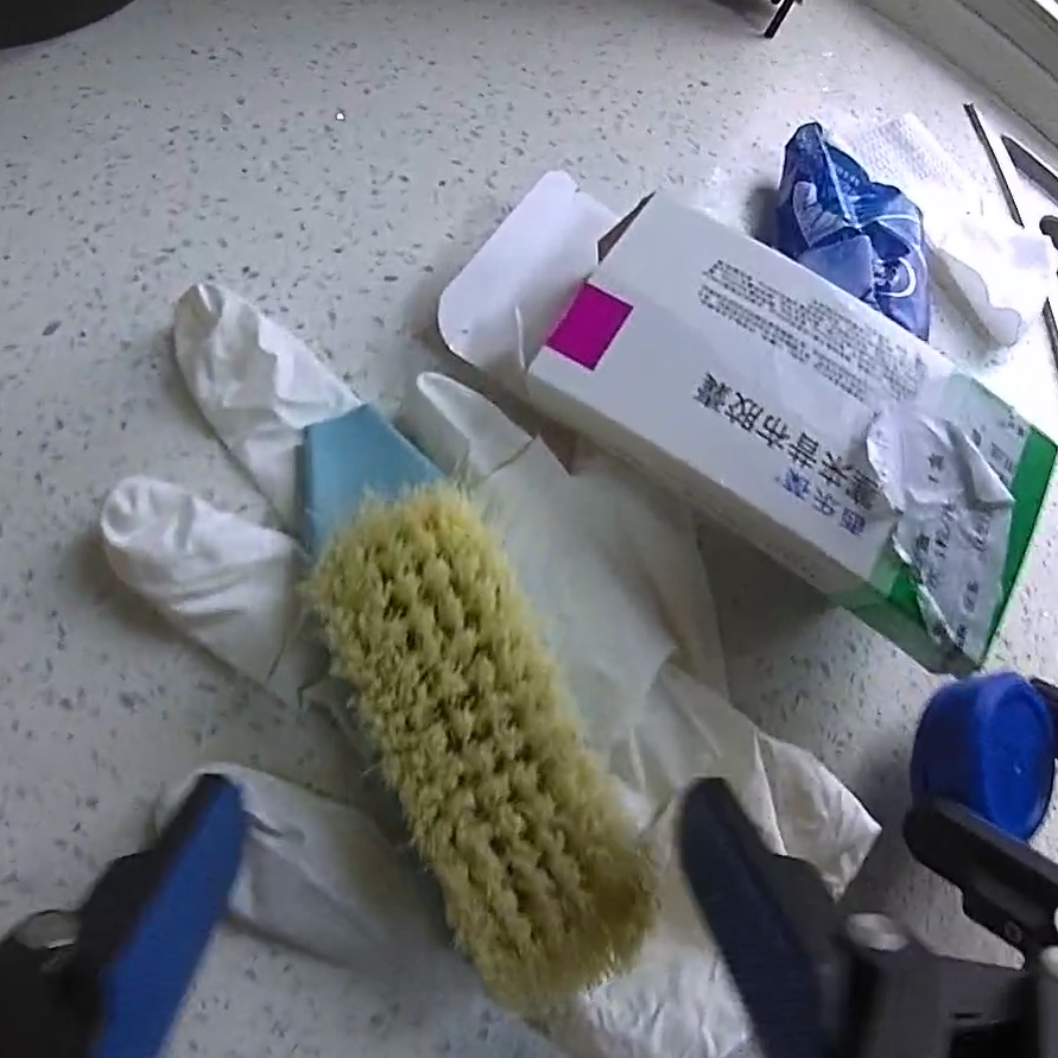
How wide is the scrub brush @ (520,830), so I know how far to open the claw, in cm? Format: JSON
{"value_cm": 3.1}
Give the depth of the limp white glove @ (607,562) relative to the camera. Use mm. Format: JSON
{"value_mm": 143}
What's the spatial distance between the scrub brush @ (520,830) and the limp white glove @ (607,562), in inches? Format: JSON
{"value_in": 2.3}
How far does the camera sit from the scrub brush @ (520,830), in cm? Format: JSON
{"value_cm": 10.7}
